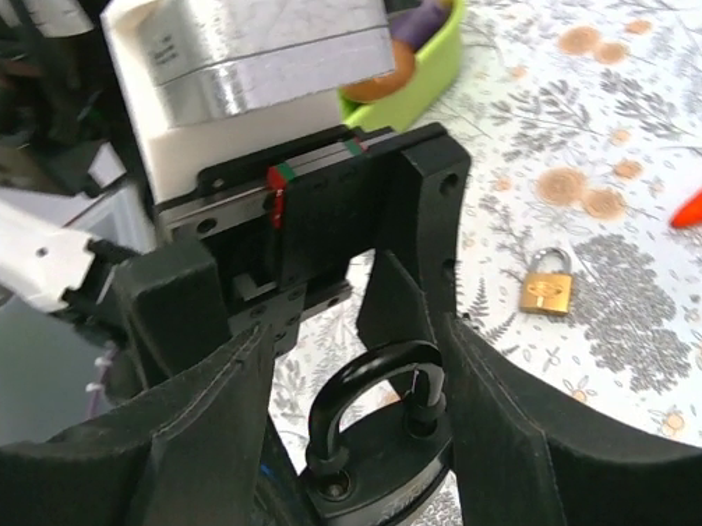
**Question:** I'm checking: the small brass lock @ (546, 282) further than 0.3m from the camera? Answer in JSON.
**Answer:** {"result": true}

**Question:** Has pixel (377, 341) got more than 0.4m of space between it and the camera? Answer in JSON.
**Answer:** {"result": false}

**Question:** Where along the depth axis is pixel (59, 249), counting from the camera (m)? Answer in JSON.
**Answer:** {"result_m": 0.449}

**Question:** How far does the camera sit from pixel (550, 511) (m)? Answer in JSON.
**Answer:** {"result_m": 0.061}

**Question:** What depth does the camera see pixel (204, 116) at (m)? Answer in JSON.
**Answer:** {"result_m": 0.103}

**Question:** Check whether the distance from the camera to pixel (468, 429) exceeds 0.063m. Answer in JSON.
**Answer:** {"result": true}

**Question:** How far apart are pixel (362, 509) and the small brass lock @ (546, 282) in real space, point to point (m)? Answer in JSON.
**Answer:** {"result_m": 0.307}

